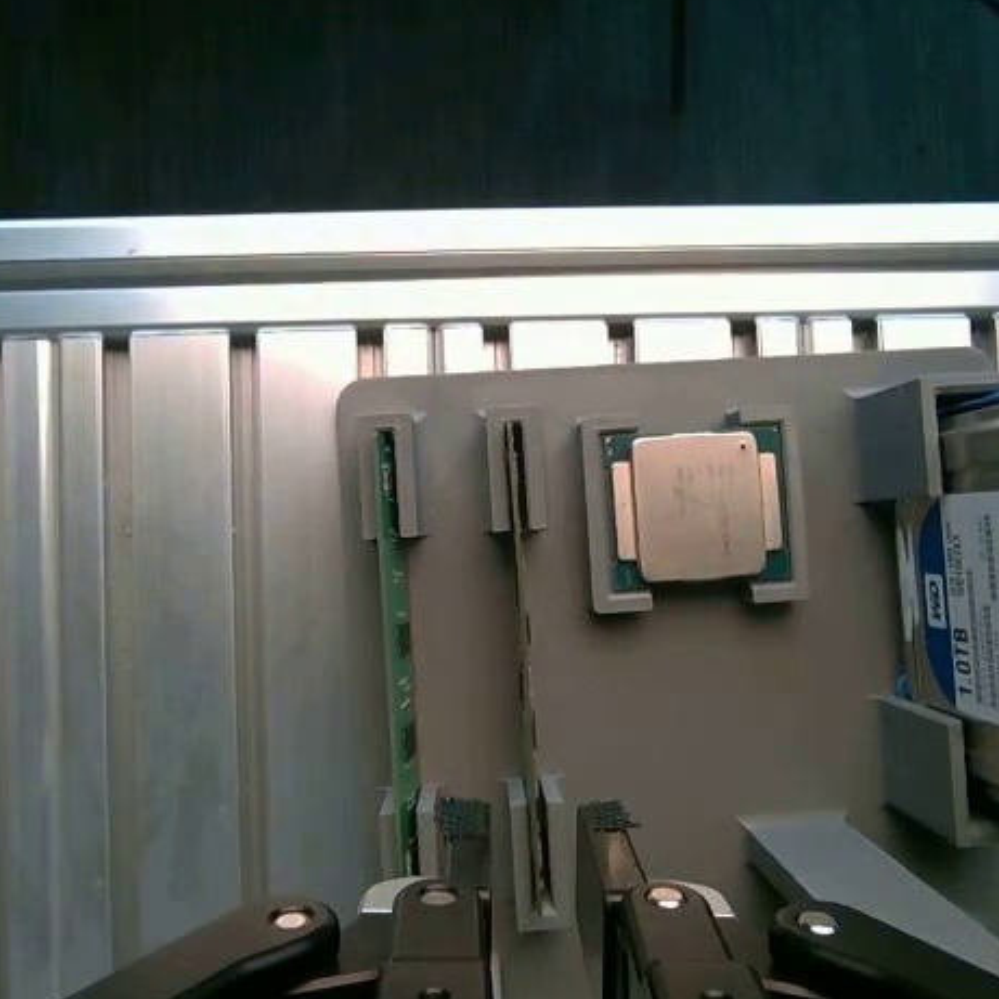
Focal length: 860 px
Grasp planning: width of the small square silver processor chip in millimetres?
37 mm
depth of the small square silver processor chip
In millimetres, please.
249 mm
